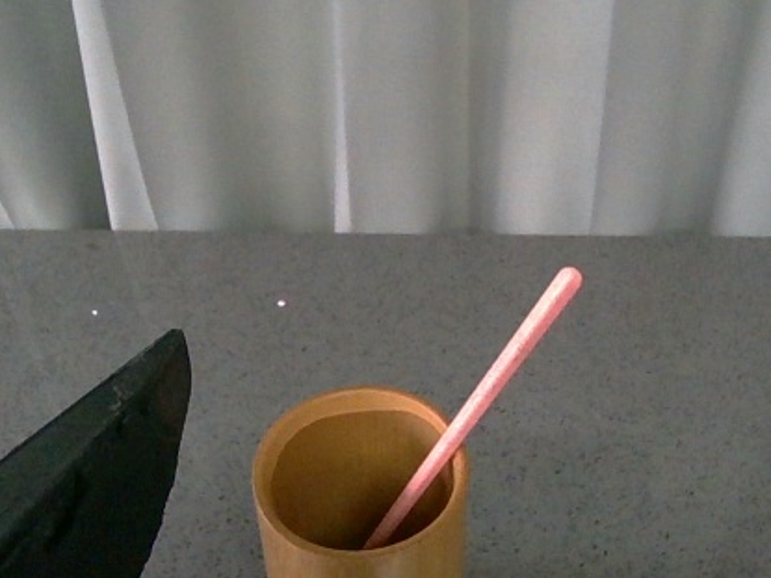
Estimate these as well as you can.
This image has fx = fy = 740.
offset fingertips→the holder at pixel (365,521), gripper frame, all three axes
Left 0.032 meters, then down 0.225 meters, then forward 0.134 meters
